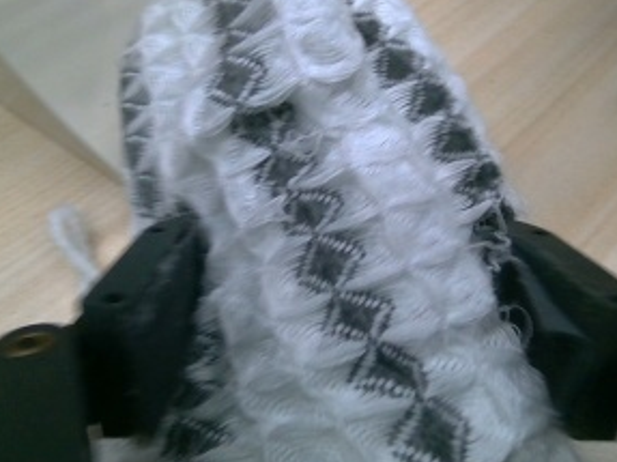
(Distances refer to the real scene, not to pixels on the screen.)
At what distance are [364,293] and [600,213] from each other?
8.0 centimetres

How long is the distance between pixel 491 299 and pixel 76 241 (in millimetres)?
99

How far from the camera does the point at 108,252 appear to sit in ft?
0.384

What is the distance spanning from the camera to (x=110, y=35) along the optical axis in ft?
0.501

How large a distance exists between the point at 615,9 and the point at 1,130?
0.196m

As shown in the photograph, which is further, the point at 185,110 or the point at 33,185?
the point at 33,185

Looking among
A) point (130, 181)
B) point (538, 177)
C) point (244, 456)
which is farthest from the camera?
point (538, 177)

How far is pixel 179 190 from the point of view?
88mm

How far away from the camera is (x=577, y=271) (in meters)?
0.074

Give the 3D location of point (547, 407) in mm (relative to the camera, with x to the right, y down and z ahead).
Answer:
(39, 28, 75)

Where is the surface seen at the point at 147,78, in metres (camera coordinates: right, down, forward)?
(-0.033, -0.031, 0.095)

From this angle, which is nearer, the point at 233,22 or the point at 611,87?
the point at 233,22

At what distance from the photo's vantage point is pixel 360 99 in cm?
9.2

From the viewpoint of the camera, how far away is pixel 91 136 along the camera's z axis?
0.439ft

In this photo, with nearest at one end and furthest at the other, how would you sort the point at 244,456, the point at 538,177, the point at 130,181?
the point at 244,456
the point at 130,181
the point at 538,177

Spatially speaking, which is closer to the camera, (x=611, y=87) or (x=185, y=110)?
(x=185, y=110)

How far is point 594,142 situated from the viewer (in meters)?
0.127

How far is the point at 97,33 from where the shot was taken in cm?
15.3

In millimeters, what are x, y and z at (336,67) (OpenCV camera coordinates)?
(5, -32, 91)

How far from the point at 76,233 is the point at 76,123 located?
0.037 m

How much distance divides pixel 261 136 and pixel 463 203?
0.131ft

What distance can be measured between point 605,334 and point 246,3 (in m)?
0.080

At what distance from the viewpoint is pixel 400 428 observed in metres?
0.068
